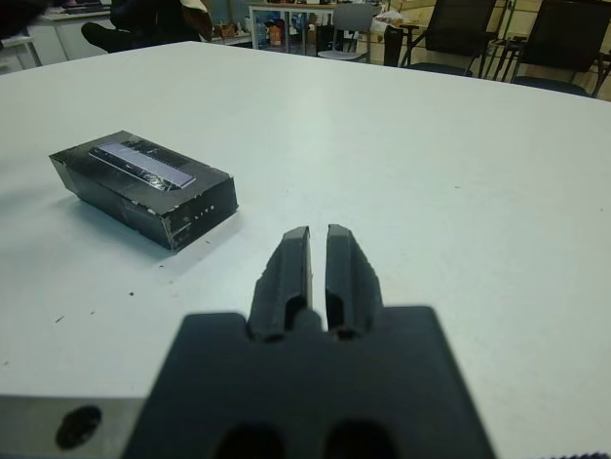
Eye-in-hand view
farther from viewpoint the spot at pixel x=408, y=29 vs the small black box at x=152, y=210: The spot at pixel x=408, y=29.
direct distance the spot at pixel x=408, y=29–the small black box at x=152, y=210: 247.0 cm.
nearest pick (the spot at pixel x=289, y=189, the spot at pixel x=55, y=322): The spot at pixel x=55, y=322.
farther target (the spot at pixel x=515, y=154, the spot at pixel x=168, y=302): The spot at pixel x=515, y=154.
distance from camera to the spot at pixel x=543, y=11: 165.4 cm.
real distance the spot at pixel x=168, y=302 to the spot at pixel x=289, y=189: 12.1 cm.
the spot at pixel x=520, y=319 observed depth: 13.2 cm.
